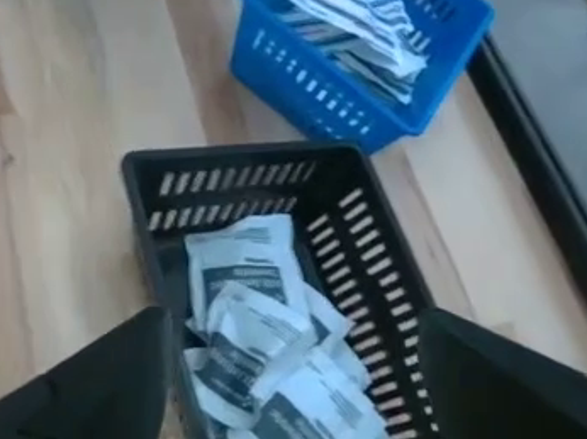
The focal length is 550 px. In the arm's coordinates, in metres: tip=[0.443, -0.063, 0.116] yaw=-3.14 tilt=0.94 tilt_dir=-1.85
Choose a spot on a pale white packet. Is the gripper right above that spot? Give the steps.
Pale white packet: pixel (245, 255)
Spot straight below the gripper: (192, 404)
Error right in the picture ~ 0.031 m
Error up in the picture ~ 0.076 m
Picture right, in the arm's axes = (cos(yaw), sin(yaw)) = (cos(-3.14), sin(-3.14)) = (-1.000, -0.002)
Picture up, in the arm's axes = (-sin(yaw), cos(yaw)) = (0.002, -1.000)
Move = error right * picture right + error up * picture up = 0.031 * (-1.000, -0.002) + 0.076 * (0.002, -1.000) = (-0.031, -0.076) m
Goal = tip + move = (0.443, -0.063) + (-0.031, -0.076) = (0.412, -0.139) m
Length of the move = sqrt((-0.031)**2 + (-0.076)**2) = 0.082 m
Lined up (within 0.02 m)? 0.082 >= 0.02, so no
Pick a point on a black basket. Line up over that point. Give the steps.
Black basket: pixel (202, 187)
Spot straight below the gripper: (192, 404)
Error right in the picture ~ 0.004 m
Error up in the picture ~ 0.090 m
Picture right, in the arm's axes = (cos(yaw), sin(yaw)) = (cos(-3.14), sin(-3.14)) = (-1.000, -0.002)
Picture up, in the arm's axes = (-sin(yaw), cos(yaw)) = (0.002, -1.000)
Move = error right * picture right + error up * picture up = 0.004 * (-1.000, -0.002) + 0.090 * (0.002, -1.000) = (-0.004, -0.090) m
Goal = tip + move = (0.443, -0.063) + (-0.004, -0.090) = (0.439, -0.153) m
Length of the move = sqrt((-0.004)**2 + (-0.090)**2) = 0.090 m
Lined up already (within 0.02 m)? 0.090 >= 0.02, so no
